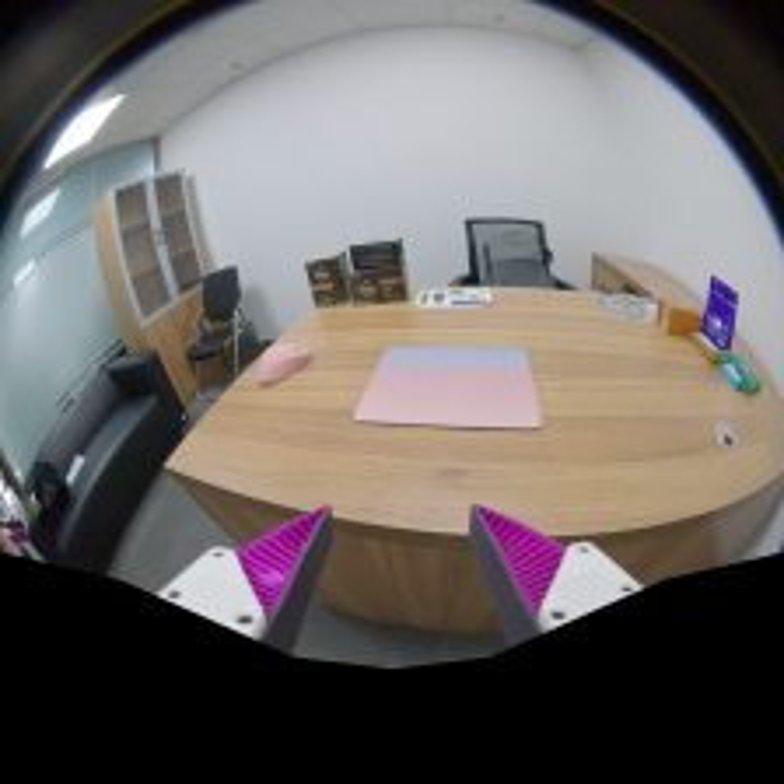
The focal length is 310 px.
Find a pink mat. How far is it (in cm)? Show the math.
Pixel: (453, 390)
Opposite edges: (369, 388), (533, 388)
Size in pixels = 533 − 369 = 164 px
Real size ≈ 25.8 cm
Distance from the camera = focal length × real size ÷ size in pixels = 310 × 25.8 ÷ 164 = 48.8 cm
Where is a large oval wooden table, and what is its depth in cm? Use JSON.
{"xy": [491, 456], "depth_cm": 34.3}
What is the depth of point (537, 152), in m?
1.258
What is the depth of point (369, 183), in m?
1.642
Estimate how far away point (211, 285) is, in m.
1.951
